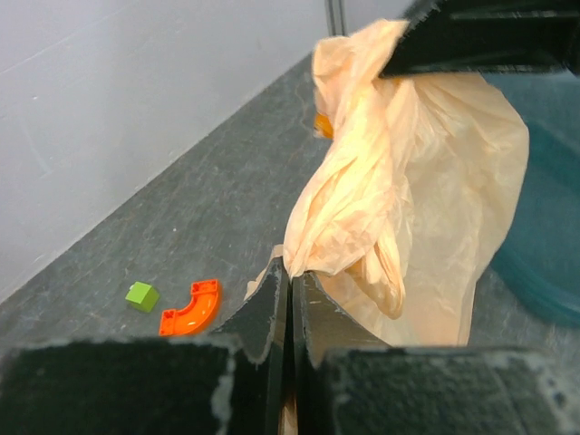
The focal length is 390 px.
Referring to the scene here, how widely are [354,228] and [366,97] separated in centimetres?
5.9

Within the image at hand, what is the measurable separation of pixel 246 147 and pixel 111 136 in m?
0.205

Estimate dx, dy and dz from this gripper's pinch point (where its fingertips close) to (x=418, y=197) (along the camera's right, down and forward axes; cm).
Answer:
(6.3, -2.9, 4.6)

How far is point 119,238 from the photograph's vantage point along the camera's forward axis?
0.574m

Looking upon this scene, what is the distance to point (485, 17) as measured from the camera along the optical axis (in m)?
0.163

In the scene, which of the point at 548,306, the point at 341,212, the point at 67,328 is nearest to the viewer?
the point at 341,212

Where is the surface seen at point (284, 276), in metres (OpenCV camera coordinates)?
(-0.002, 0.019, 0.125)

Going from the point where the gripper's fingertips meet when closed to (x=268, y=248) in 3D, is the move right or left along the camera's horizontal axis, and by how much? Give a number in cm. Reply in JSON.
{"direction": "left", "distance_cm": 2.8}

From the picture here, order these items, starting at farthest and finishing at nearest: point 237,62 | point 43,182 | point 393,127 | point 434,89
point 237,62
point 43,182
point 434,89
point 393,127

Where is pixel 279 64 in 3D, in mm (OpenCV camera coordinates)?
(-21, -302, 778)

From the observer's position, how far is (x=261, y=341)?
0.076 meters

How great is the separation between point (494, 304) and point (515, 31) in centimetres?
30.8

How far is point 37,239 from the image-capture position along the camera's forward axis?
1.795ft

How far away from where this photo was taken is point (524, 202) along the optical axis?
46.6 cm

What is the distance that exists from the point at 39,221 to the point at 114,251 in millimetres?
106

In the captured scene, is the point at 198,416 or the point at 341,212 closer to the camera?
the point at 198,416

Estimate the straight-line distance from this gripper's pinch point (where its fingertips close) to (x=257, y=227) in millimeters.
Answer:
384

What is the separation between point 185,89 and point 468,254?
548 mm

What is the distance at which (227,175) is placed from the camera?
0.617 metres

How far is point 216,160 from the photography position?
64.5 cm

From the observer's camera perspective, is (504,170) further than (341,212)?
Yes

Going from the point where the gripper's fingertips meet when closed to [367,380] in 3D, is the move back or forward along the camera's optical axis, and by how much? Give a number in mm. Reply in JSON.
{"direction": "back", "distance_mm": 118}

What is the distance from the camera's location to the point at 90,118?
543mm

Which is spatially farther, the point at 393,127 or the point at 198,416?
the point at 393,127

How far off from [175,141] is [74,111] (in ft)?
0.538

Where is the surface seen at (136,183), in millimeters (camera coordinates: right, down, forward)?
(-246, -54, 632)

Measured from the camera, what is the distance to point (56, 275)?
552 millimetres
